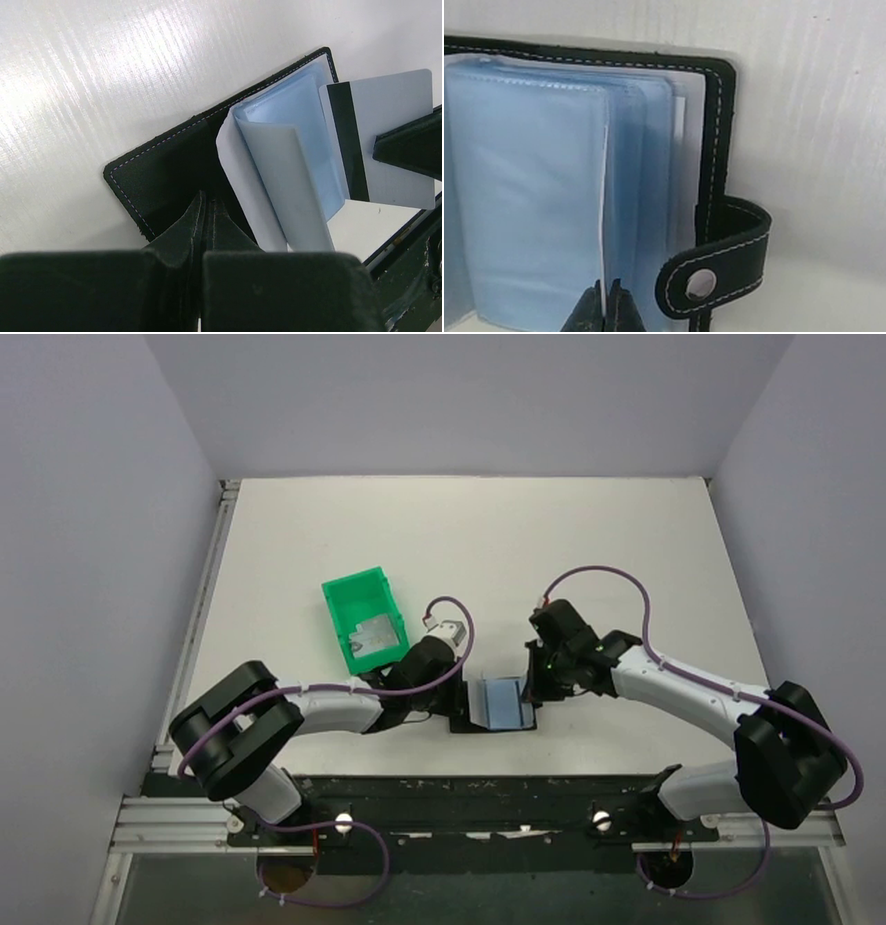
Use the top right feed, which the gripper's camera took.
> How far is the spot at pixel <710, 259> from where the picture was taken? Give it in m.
approximately 0.134 m
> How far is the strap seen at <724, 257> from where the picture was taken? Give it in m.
approximately 0.137 m
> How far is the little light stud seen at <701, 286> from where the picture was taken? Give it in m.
approximately 0.136 m
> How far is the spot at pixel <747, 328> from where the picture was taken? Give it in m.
approximately 0.185 m
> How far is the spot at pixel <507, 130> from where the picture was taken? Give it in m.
approximately 0.160 m
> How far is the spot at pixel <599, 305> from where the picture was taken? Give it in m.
approximately 0.124 m
